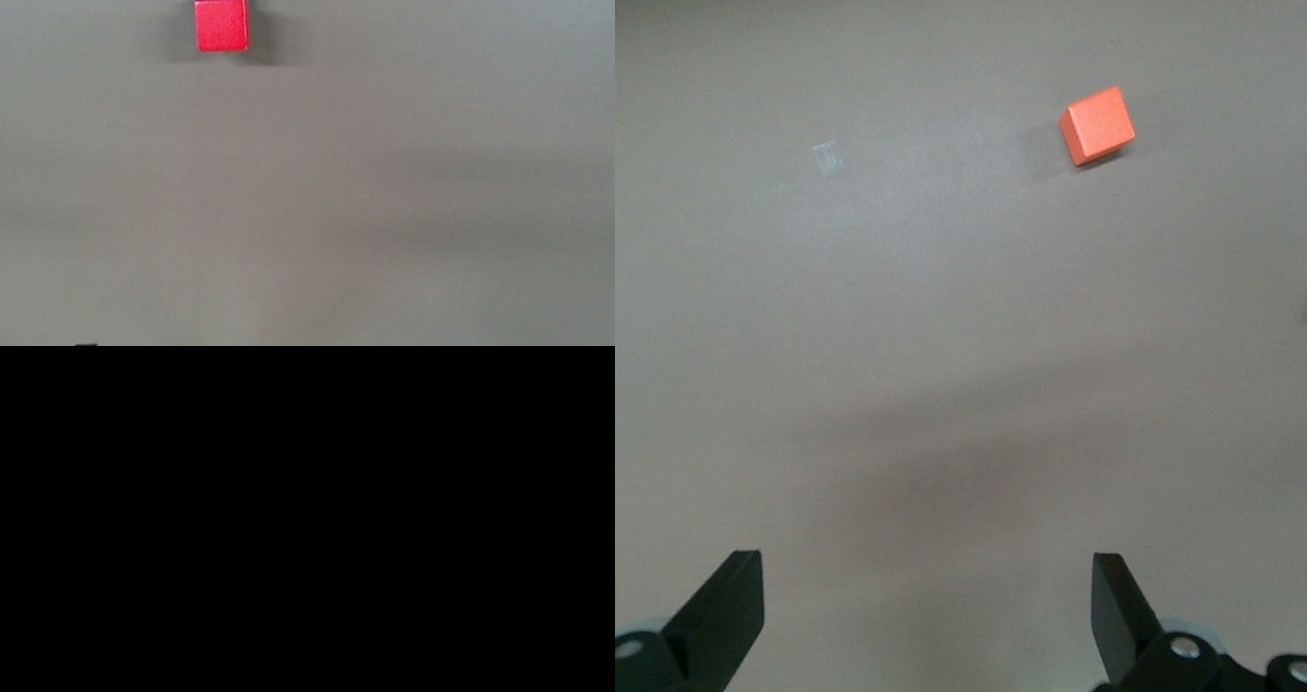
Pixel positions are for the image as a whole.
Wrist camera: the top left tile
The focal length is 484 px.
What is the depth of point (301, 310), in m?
0.672
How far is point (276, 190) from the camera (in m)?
0.619
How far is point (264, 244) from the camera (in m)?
0.642
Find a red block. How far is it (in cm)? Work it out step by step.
Pixel: (222, 24)
Opposite edges: (197, 25), (246, 23)
Span in pixels = √((246 - 197)² + (25 - 23)²) = 49 px
Physical span ≈ 5.2 cm
Depth = focal length · physical span / span in pixels = 484 · 5.2 / 49 = 51.4 cm
